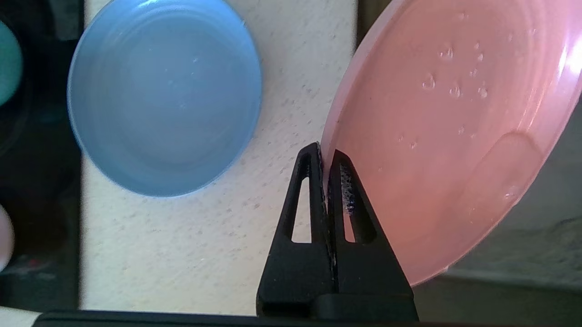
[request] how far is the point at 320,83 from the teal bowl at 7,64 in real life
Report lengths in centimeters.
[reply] approx. 34 cm
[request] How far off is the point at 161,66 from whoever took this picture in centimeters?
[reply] approx. 30 cm
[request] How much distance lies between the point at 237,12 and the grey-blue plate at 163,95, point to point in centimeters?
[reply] approx. 11 cm
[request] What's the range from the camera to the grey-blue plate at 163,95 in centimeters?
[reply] approx. 30 cm
